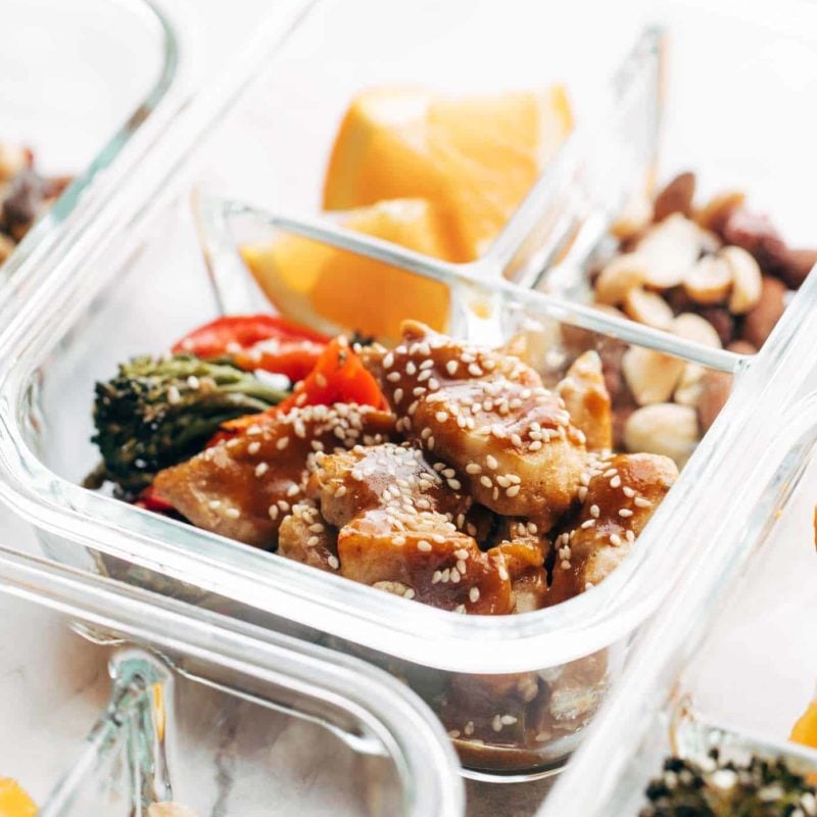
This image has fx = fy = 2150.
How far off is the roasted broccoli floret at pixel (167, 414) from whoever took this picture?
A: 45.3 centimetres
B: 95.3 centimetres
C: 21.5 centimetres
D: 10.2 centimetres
A
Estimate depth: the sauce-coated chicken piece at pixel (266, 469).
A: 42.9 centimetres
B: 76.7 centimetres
A
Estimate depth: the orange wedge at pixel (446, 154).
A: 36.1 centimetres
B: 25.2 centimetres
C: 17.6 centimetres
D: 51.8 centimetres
D
